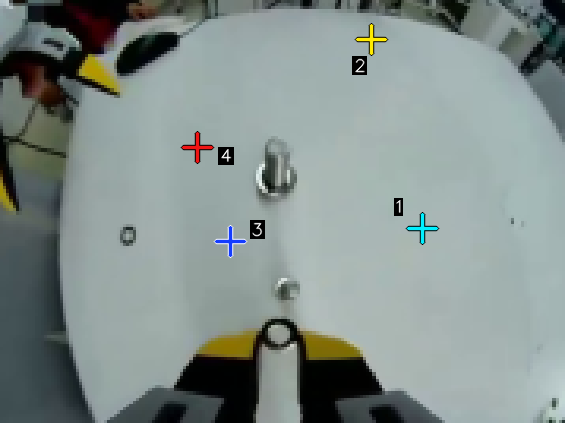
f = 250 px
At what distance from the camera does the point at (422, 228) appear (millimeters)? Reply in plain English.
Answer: Maybe 238mm.
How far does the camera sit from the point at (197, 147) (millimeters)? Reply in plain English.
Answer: I'd estimate 255mm.
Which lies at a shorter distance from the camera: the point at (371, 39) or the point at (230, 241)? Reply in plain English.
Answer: Closer: the point at (230, 241)
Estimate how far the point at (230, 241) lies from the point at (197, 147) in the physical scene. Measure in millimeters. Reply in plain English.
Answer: 111mm
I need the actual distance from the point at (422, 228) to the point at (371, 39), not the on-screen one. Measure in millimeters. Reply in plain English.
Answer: Roughly 337mm.
